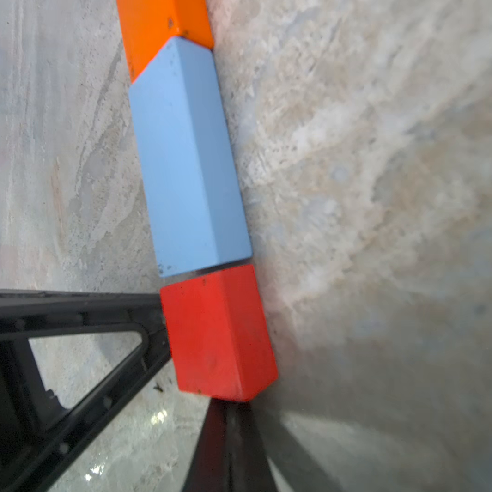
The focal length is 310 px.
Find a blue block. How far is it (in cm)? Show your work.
Pixel: (189, 174)
Edges: (162, 48), (206, 267)
Span in the image = √((206 − 162)² + (267 − 48)²) = 223 px
Physical span ≈ 6.0 cm
Distance = focal length × physical span ÷ span in the image = 310 × 6.0 ÷ 223 = 8.3 cm
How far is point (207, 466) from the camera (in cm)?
6.5
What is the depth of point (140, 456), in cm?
14.5
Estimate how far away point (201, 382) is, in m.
0.09
